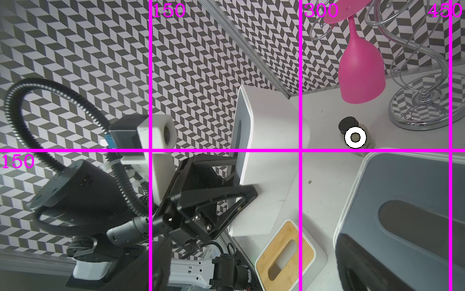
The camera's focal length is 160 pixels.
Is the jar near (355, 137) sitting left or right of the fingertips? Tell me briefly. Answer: Right.
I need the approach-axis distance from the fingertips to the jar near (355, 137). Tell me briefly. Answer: Roughly 0.322 meters ahead of the tips.
